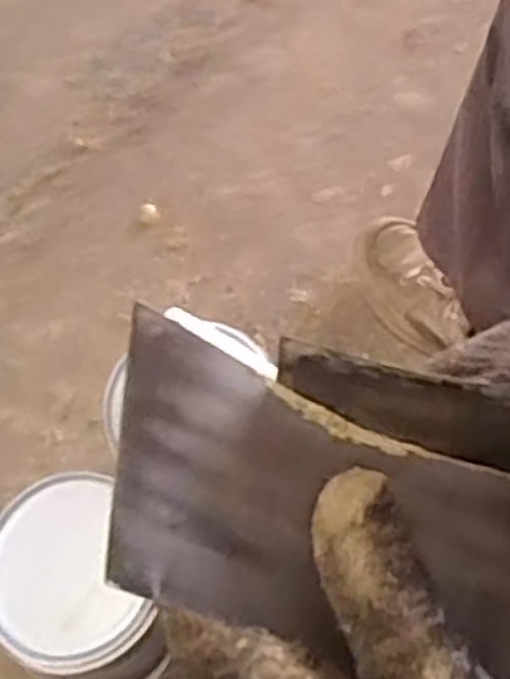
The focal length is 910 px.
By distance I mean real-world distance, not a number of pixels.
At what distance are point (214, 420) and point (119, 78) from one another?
35.52 inches

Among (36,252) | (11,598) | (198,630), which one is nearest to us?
(198,630)

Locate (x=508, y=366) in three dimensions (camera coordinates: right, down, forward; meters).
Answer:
(0.077, 0.008, 0.280)

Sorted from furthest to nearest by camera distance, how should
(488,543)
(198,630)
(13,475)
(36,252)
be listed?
1. (36,252)
2. (13,475)
3. (488,543)
4. (198,630)

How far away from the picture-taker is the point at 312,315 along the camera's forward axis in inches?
36.64

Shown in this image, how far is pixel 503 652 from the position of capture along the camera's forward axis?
0.254m

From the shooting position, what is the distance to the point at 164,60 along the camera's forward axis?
3.524 ft

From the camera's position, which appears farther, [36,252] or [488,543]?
[36,252]

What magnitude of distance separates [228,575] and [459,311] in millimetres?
596

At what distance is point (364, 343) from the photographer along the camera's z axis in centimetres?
91.6

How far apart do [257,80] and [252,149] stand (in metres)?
0.098

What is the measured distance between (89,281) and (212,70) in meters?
0.307

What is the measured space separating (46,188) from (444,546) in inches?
32.77

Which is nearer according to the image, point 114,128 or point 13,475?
point 13,475

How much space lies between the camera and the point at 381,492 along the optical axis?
0.817 ft

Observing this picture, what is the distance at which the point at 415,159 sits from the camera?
0.998 m

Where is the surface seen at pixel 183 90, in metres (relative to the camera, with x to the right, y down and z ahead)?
(-0.084, -0.292, 1.054)

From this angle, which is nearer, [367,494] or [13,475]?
[367,494]

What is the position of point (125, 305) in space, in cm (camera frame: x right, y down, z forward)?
(-13.4, -3.6, 95.1)

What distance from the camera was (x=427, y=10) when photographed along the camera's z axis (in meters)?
1.084

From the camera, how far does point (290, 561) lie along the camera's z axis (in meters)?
0.244

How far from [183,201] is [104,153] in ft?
0.371

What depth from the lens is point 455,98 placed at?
103.6 cm
